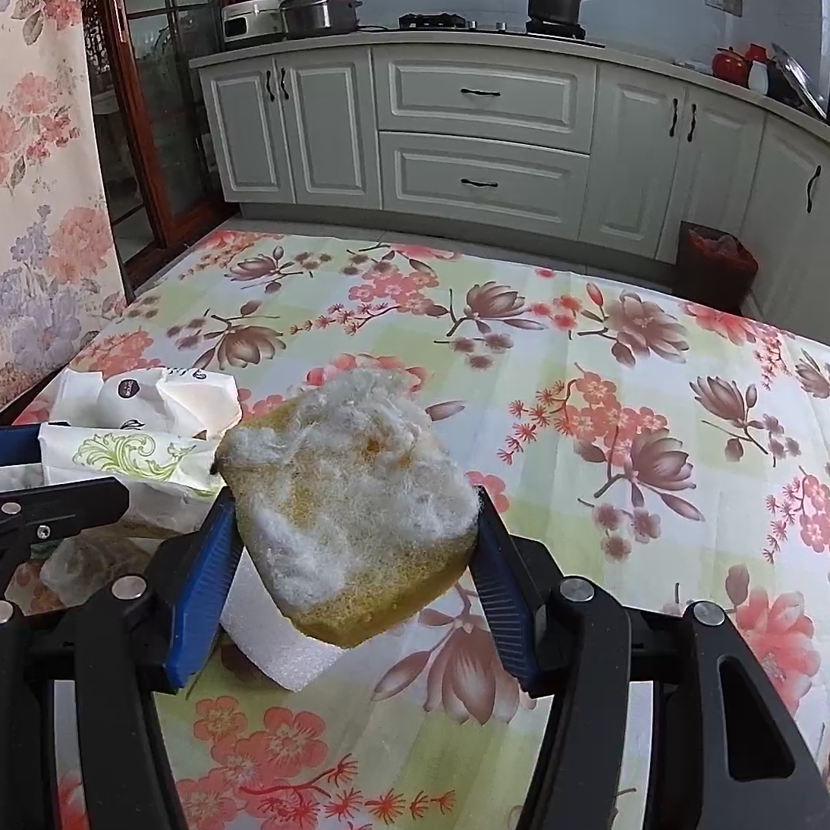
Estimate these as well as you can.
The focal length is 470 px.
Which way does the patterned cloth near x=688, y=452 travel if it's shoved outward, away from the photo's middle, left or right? Right.
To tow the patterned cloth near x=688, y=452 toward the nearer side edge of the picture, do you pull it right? Yes.
